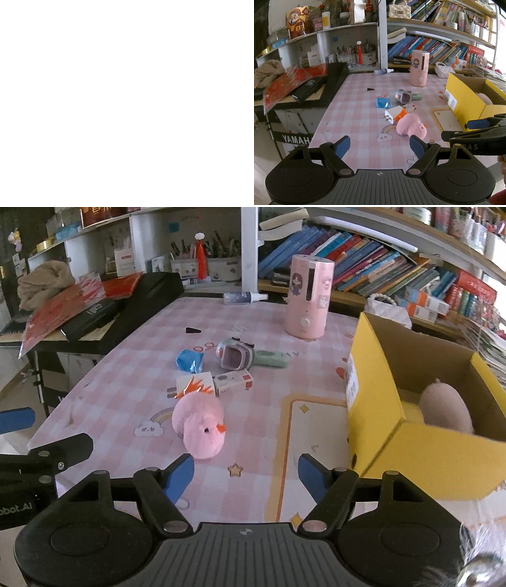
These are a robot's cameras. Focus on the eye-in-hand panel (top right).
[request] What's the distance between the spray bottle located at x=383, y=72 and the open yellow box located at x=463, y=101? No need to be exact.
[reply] Roughly 45 cm
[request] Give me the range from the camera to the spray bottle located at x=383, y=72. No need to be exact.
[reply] Roughly 63 cm
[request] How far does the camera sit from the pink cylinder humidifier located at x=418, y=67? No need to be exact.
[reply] Roughly 47 cm
